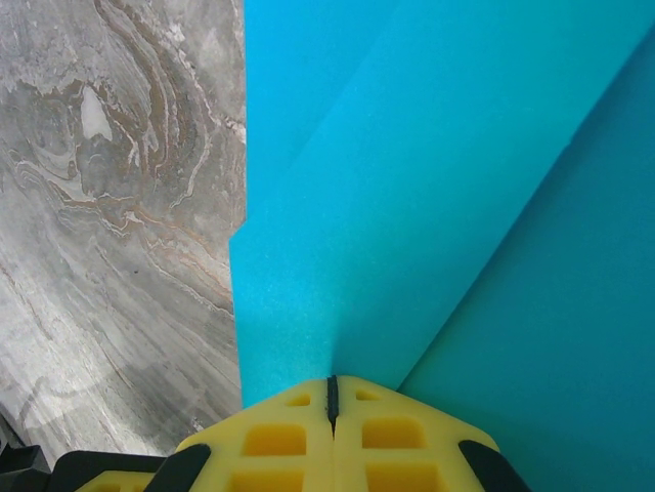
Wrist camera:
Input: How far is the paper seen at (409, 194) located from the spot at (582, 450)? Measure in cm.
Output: About 5.3 cm, straight-line.
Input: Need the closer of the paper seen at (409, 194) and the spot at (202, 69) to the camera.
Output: The paper seen at (409, 194) is closer to the camera.
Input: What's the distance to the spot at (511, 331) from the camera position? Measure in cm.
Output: 7.0 cm.
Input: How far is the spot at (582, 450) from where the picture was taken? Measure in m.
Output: 0.067 m or so.
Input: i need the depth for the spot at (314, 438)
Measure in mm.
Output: The depth is 65 mm.
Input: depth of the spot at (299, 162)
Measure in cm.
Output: It's 8.7 cm away.
